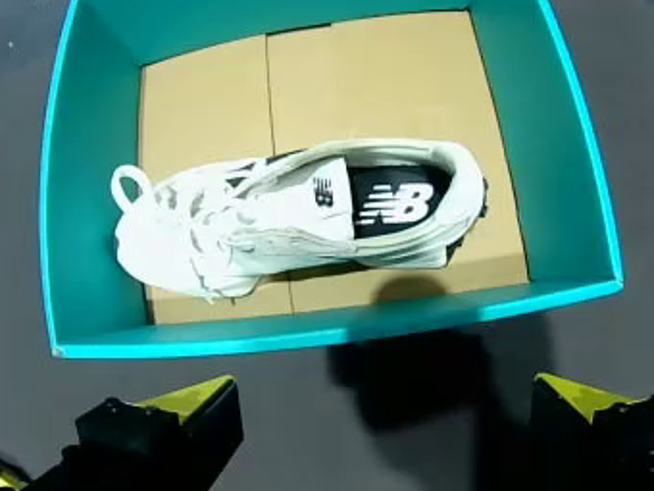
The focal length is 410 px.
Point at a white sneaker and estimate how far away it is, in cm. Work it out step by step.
Position in the image: (301, 206)
Edge pixels: (294, 153), (307, 268)
Size in pixels = √((307 − 294)² + (268 − 153)²) = 116 px
Physical size ≈ 7.4 cm
Distance from the camera = focal length × physical size / size in pixels = 410 × 7.4 / 116 = 26.2 cm
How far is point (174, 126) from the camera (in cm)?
35.0
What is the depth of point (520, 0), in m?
0.264
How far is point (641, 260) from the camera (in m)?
0.362
